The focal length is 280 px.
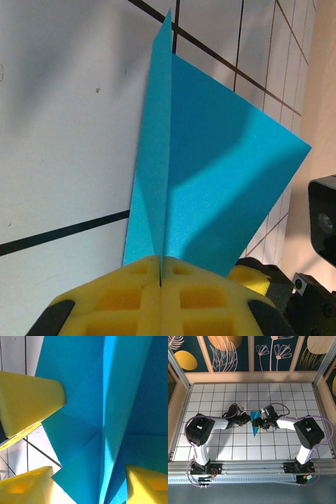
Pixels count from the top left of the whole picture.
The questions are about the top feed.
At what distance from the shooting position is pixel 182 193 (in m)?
0.12

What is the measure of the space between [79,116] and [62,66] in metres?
0.02

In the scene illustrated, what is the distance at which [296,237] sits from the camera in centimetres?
64.5

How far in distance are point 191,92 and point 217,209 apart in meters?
0.05

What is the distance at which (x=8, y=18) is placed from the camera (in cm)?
7.9

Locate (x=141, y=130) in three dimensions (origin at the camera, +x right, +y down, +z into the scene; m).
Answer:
(-0.014, -0.019, 0.139)

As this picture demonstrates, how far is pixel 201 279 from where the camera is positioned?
2.93 inches

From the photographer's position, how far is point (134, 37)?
0.415 feet

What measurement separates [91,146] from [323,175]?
0.62 metres

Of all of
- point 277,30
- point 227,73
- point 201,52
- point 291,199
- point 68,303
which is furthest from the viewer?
point 291,199

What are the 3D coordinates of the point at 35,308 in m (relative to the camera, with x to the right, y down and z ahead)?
(-0.049, 0.053, 0.100)

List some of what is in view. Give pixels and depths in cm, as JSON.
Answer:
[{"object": "paper plane", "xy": [210, 175], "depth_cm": 12.3}]

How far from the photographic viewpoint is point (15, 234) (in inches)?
3.53

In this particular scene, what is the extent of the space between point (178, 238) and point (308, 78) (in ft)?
2.02

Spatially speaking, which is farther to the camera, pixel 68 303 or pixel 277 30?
pixel 277 30

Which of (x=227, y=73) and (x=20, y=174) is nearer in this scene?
(x=20, y=174)

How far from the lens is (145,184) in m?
0.13

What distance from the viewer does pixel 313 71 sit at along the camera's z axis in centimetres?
60.8
